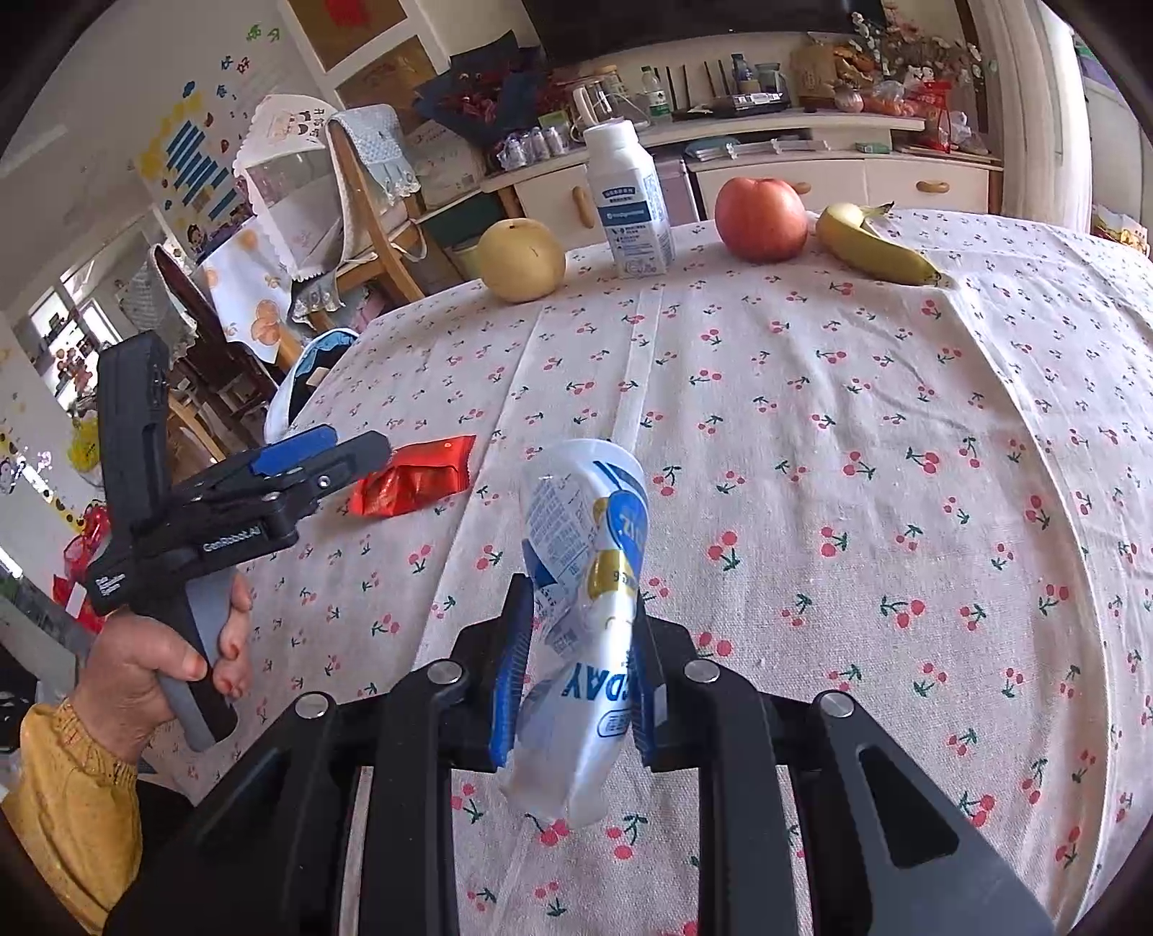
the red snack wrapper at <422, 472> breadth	3.8 cm
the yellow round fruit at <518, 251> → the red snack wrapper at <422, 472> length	21.4 cm
